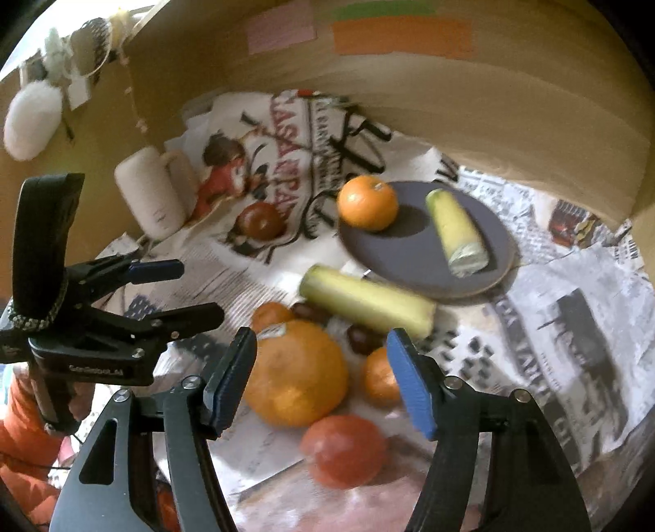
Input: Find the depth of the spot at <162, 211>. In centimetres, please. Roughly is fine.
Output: ~33 cm
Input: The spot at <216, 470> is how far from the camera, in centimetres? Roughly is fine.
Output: ~12 cm
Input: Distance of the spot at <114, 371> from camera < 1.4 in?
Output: no
